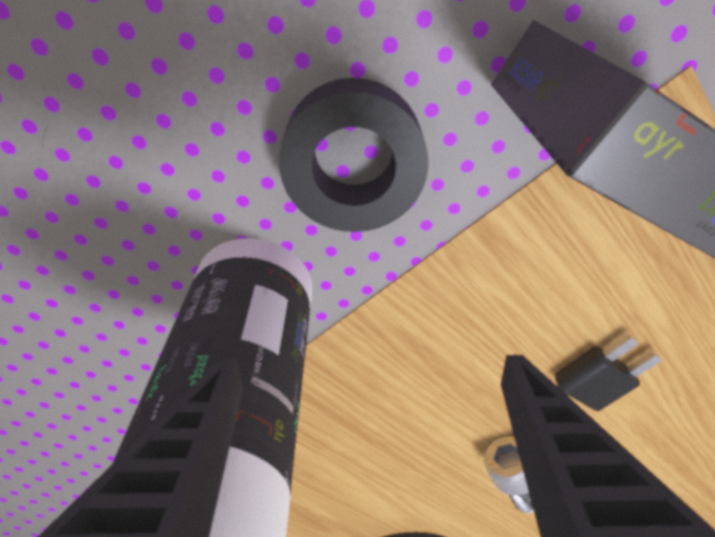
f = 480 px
Measured from the camera, the plug at (604, 374) is 26 cm away.
From the viewpoint, the bolt at (508, 471) is farther than the box at (637, 146) by approximately 18 cm.
As the crow flies, the bolt at (508, 471) to the bottle at (268, 344) is 19 cm.
The camera is separated from the bottle at (268, 344) by 18 cm.
The depth of the spot at pixel (63, 442) is 31 cm.
In this image, the depth of the spot at pixel (13, 329) is roughly 25 cm.
